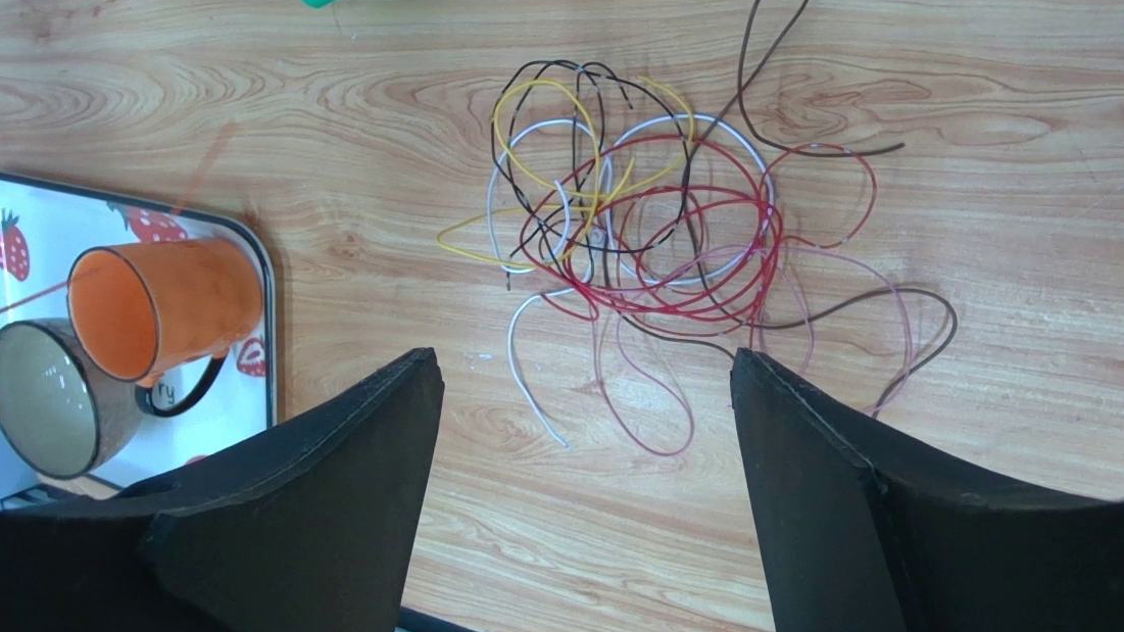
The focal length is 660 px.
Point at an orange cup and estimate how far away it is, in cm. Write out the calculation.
Pixel: (166, 298)
Edge pixels: (159, 243), (173, 367)
Span in the image = √((173 - 159)² + (367 - 243)²) = 125 px
Real span ≈ 8.3 cm
Depth = focal length · real span / span in the image = 660 · 8.3 / 125 = 43.8 cm
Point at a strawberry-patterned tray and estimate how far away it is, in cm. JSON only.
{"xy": [44, 220], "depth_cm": 56.7}
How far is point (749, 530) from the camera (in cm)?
38.1
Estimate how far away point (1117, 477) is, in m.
0.306
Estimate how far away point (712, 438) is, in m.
0.379
